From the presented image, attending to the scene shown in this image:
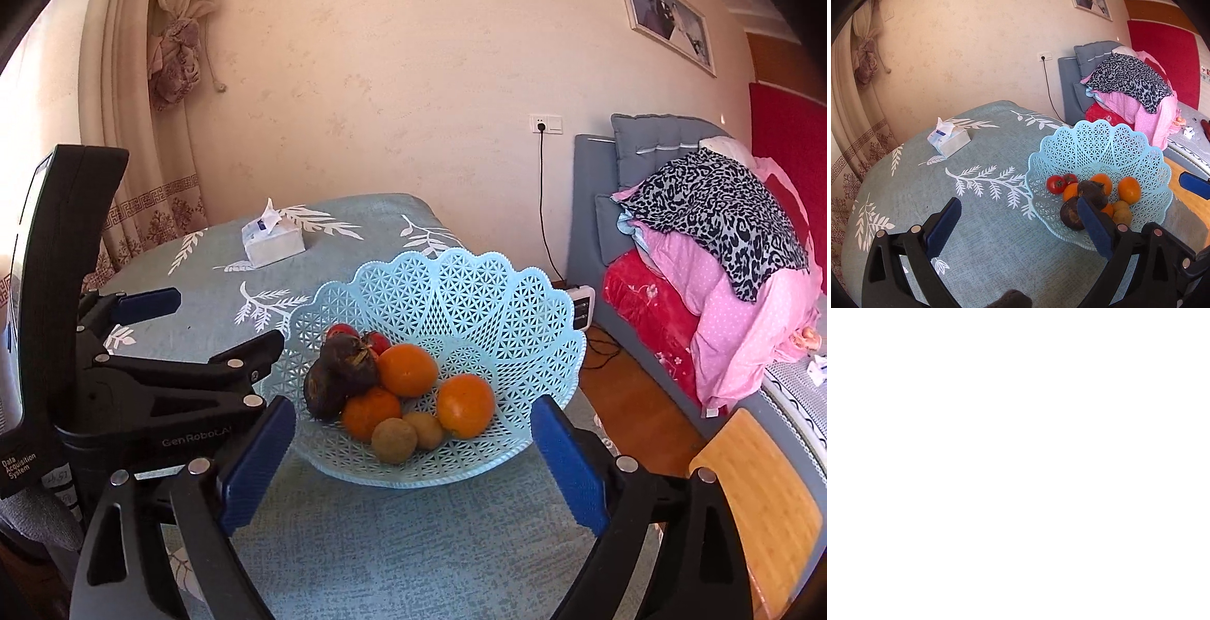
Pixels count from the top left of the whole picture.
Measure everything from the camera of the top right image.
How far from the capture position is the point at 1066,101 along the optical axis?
1.48 m

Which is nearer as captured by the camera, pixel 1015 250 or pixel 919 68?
pixel 1015 250

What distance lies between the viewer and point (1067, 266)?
0.413 feet

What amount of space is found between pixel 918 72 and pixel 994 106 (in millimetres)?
823

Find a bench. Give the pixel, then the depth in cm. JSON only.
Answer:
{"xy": [978, 224], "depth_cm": 19.7}

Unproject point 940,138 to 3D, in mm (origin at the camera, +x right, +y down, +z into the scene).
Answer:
(-214, -50, 353)

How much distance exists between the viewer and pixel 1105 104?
1.11 metres

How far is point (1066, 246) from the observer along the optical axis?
0.485 feet

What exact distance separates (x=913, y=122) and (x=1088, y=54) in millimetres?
1736

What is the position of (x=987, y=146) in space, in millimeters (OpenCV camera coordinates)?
(-79, -23, 356)

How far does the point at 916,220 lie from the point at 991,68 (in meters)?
1.18

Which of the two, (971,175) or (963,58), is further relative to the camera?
(963,58)

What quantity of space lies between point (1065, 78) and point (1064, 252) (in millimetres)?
1559

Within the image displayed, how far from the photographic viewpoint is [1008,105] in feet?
1.77

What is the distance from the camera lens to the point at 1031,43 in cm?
106.6

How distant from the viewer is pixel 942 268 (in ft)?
0.46

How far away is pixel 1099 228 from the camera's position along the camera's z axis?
0.228 feet

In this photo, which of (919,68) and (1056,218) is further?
(919,68)
